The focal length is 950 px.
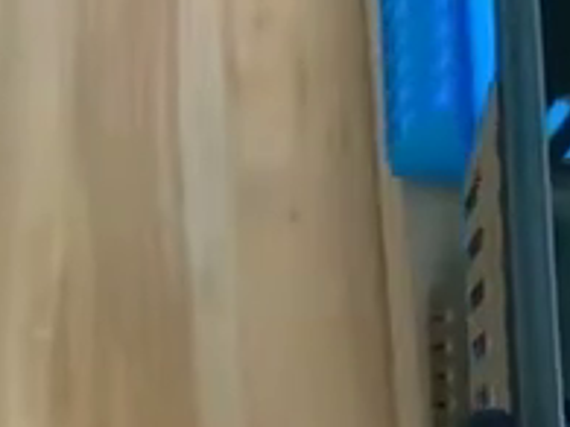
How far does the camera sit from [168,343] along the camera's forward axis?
0.272m

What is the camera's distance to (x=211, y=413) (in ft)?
0.897

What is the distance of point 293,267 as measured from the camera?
0.290 metres

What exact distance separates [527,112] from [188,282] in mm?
186

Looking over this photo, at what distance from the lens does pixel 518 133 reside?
0.101 metres

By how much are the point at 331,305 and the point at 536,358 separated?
20.4cm

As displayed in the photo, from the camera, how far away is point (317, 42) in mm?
305

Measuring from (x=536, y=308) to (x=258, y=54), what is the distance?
214 millimetres

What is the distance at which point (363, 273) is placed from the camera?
30.0 cm

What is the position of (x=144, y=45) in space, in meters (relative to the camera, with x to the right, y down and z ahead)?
(-0.038, -0.047, 0.282)

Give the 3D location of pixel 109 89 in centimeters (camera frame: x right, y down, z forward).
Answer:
(-4.7, -3.4, 27.6)

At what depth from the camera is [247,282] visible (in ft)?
0.931

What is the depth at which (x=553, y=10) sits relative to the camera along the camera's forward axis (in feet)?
0.424

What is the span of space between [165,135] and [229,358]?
66mm

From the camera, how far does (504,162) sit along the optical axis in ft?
0.331

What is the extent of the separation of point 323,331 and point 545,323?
7.93 inches

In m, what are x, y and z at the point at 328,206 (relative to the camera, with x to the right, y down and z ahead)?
(0.015, -0.002, 0.298)

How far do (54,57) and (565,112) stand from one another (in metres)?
0.162
